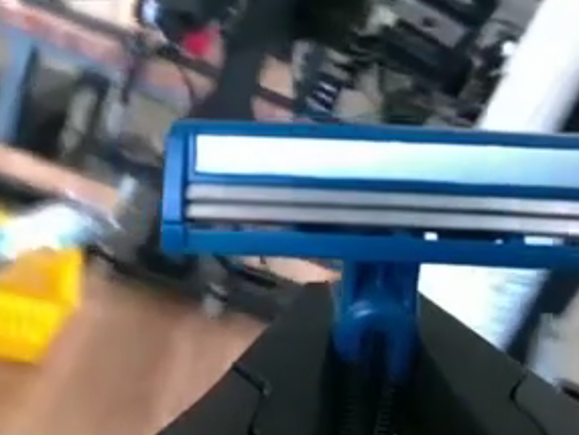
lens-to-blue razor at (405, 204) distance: 0.074m.
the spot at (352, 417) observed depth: 0.086m.
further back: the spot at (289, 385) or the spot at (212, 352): The spot at (212, 352).
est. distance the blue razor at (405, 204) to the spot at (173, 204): 0.026m.
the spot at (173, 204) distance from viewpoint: 0.075m.
